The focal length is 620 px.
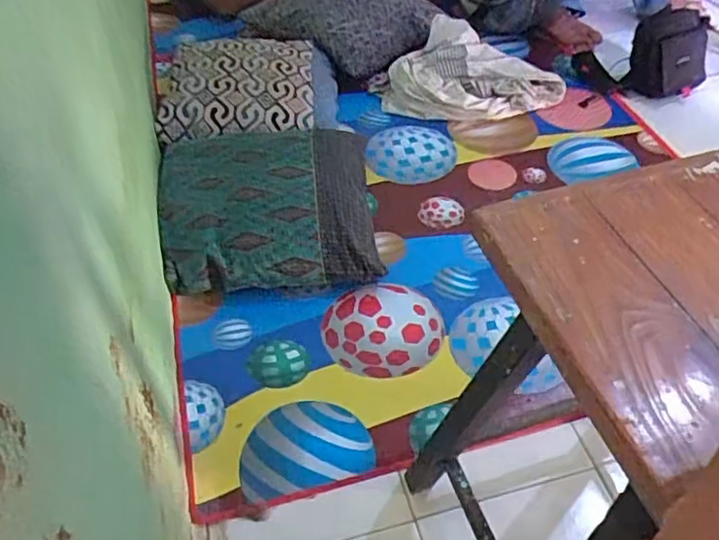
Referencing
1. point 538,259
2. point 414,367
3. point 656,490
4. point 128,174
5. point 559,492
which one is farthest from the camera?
point 128,174

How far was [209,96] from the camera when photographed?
1.477m

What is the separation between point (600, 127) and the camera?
60.21 inches

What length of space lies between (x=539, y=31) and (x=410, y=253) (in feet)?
3.070

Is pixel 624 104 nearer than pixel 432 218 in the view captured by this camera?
No

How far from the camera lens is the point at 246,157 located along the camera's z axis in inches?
50.41

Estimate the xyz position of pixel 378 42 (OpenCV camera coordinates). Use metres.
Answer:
(0.053, -0.621, 1.691)

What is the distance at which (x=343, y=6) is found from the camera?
1.688m

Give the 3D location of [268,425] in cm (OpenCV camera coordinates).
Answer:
(-14.6, 25.0, 99.4)

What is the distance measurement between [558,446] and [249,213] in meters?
0.678

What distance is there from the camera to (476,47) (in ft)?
5.346

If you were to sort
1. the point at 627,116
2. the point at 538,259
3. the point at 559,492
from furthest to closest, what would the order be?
the point at 627,116
the point at 559,492
the point at 538,259

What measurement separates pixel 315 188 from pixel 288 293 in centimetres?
21.7

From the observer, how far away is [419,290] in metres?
1.199

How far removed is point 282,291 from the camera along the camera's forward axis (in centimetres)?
118.2

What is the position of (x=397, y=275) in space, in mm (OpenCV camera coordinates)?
(74, 10, 1210)

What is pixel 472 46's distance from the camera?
163.0cm

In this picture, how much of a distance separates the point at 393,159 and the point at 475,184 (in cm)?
21.1

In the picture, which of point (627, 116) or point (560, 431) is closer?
point (560, 431)

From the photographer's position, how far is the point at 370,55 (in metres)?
1.689

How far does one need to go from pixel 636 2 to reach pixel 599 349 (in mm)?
1707

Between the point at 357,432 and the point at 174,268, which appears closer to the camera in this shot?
the point at 357,432

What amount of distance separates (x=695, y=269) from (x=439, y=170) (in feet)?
3.096
